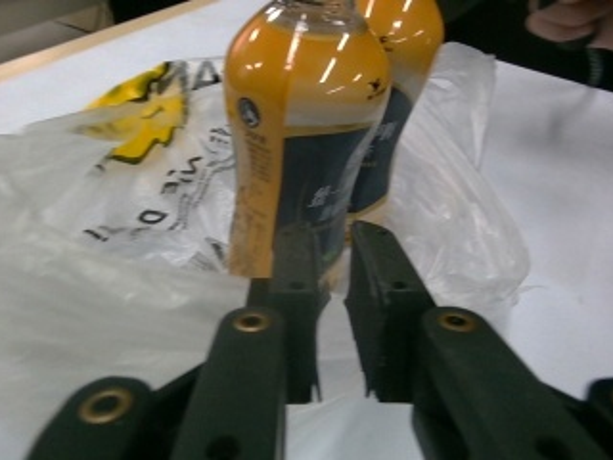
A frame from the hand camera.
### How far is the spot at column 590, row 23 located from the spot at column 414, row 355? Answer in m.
0.333 m

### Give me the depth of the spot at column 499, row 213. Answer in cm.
29.5 cm

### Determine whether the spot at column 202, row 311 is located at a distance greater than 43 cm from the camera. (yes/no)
no

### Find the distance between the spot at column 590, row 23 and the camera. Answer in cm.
29.9 cm

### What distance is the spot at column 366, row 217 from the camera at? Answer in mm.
240 mm

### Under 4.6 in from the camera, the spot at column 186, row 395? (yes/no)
yes

